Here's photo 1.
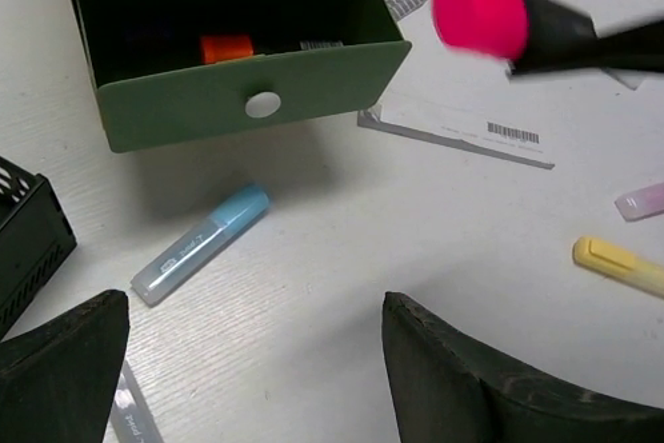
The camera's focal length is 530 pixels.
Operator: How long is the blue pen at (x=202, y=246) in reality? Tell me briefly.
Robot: Roughly 11.8 cm.
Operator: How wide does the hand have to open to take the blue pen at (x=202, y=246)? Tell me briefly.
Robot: About 2.5 cm.
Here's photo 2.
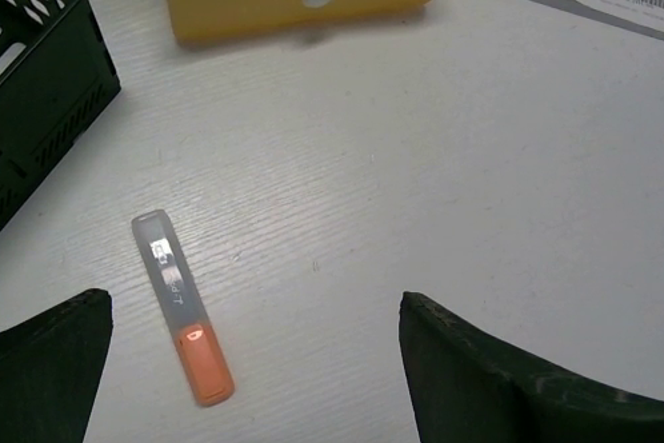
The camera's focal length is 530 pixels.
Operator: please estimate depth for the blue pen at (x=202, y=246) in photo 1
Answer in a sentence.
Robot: I'd estimate 37.3 cm.
